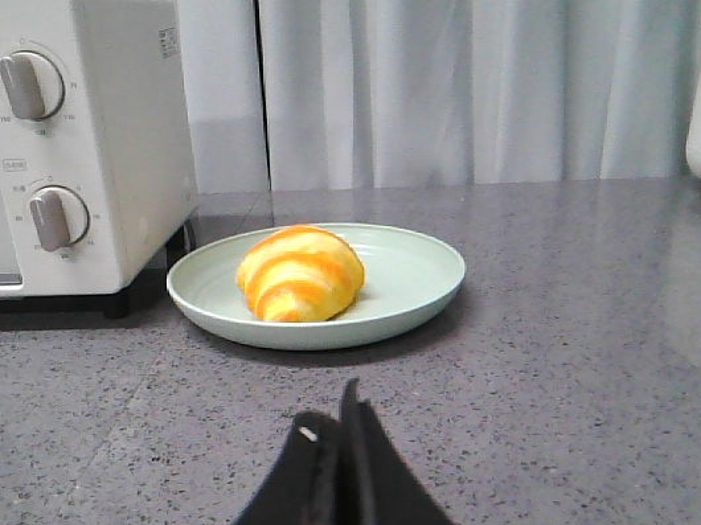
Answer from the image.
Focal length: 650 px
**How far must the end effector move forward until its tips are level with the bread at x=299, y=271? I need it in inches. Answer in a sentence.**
To be level with the bread at x=299, y=271, the gripper must still advance 11 in.

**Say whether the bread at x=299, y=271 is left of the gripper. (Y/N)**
Y

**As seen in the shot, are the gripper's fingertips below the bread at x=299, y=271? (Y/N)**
Y.

